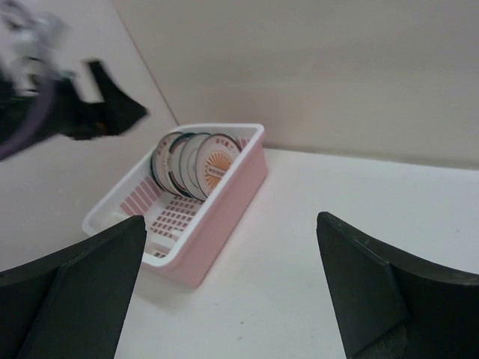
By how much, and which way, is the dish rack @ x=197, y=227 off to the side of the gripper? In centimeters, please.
left: 7.6 cm
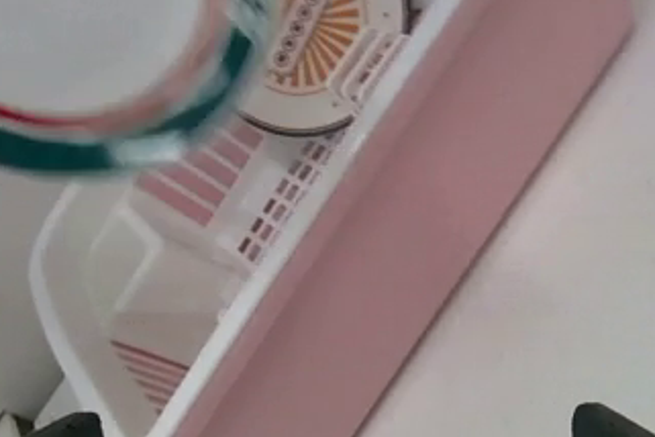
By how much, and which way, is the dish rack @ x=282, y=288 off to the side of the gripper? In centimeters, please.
left: 3.6 cm
